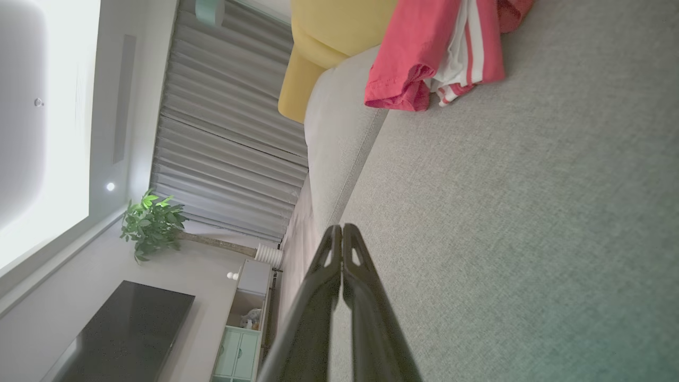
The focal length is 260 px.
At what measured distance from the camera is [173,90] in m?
3.21

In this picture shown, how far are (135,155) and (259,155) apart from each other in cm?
162.4

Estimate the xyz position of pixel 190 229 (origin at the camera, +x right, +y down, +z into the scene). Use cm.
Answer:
(-221.4, 26.1, 384.1)

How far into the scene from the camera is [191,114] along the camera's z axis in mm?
3362

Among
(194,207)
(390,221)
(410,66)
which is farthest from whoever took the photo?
(194,207)

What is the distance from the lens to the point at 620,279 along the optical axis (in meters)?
0.10

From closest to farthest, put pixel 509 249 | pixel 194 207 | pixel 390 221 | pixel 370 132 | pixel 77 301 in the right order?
pixel 509 249, pixel 390 221, pixel 370 132, pixel 77 301, pixel 194 207

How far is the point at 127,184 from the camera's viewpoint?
357.9 centimetres

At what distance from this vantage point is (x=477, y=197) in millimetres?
167

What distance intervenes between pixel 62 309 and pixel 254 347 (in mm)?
1731

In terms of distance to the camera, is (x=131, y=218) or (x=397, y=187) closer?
(x=397, y=187)

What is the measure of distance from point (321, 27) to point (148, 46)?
306.9cm

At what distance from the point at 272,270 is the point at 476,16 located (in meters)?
3.39

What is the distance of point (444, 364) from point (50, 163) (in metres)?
3.62

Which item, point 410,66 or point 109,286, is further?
point 109,286

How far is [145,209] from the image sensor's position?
3.08 meters

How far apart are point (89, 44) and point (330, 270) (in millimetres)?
3441

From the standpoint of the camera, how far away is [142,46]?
290.2 cm

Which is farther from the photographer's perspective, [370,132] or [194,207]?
[194,207]

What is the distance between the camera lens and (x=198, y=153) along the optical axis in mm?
3590

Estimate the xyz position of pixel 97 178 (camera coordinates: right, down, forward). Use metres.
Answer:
(-2.846, -0.398, 2.980)

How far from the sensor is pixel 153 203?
318.4 centimetres

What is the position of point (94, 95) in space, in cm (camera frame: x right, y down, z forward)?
(-245.6, -116.0, 250.2)
